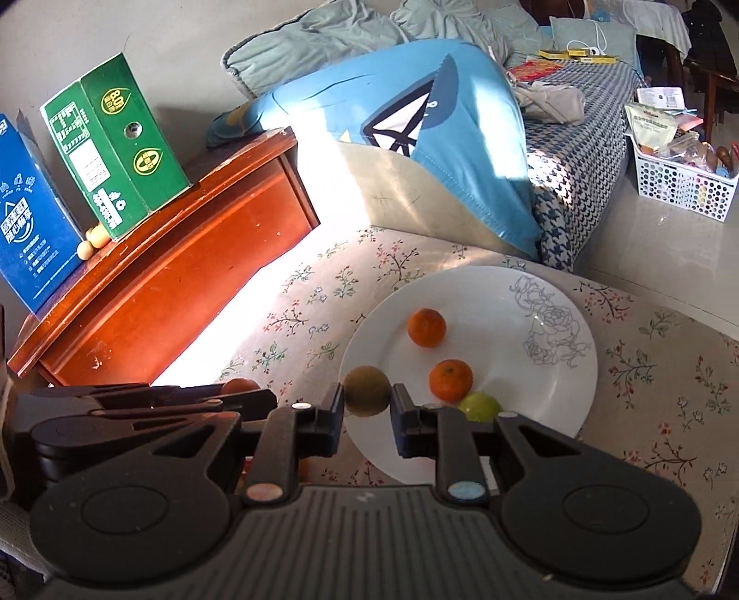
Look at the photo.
**Question:** What depth does the camera see the blue cushion at [416, 106] at? Round it. Spell it out.
**Answer:** twenty-seven centimetres

**Question:** Could you work out the distance between the green carton at [116, 139] and the blue cushion at [416, 106]? Round it. Spell it out.
**Answer:** thirty-two centimetres

**Question:** how much behind the green fruit at [481, 406] is the green carton at [116, 139]
Round it. Spell it out.
**Answer:** six centimetres

**Question:** Say whether the dull yellow-green fruit at [367, 390] sits closer to the lens than the plate at [485, 300] does. Reply YES or NO.
**Answer:** YES

**Question:** the depth at the reddish wooden cabinet at [176, 277]? Round it. Spell it out.
**Answer:** thirty-nine centimetres

**Question:** Between point [130, 407] and point [138, 306], what's closest to the camera?
**Answer:** point [130, 407]

**Question:** What is the direct line distance between the reddish wooden cabinet at [176, 277] and the plate at [485, 300]? Round it. Spell it out.
**Answer:** thirty-six centimetres

**Question:** In this picture, how far from the camera is point [613, 306]? Round it. Spell it out.
**Answer:** twenty-four centimetres

